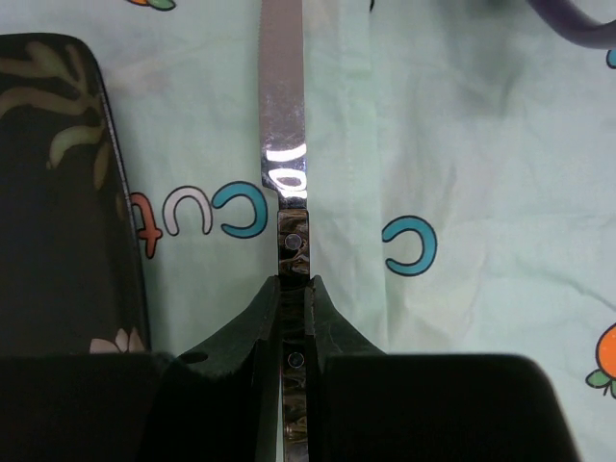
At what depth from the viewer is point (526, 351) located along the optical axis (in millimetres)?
177

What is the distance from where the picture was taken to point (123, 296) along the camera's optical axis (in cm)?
15.8

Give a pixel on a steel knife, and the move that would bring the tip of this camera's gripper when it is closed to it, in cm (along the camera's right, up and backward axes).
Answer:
[282,144], offset (-0.5, 5.2, 1.0)

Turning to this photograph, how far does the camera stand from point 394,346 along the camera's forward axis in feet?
0.575

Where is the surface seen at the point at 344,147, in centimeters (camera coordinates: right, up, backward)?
(1.5, 3.8, -16.6)

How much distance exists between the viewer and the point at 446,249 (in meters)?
0.171

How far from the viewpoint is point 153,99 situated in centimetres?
16.4

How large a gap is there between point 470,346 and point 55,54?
21.1cm

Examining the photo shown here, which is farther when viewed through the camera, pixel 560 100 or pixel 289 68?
pixel 560 100

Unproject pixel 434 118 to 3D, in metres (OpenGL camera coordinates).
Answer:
(0.054, 0.050, -0.165)

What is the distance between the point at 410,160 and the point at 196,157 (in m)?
0.094

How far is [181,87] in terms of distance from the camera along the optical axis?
16.3 cm

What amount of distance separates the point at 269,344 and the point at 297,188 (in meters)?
0.070

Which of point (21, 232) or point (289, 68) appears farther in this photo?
point (21, 232)

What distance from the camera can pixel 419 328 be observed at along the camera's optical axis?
175 mm

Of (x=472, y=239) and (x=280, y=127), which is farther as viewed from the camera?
(x=472, y=239)

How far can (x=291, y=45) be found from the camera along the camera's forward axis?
142 millimetres

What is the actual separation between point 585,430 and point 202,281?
19.6 cm
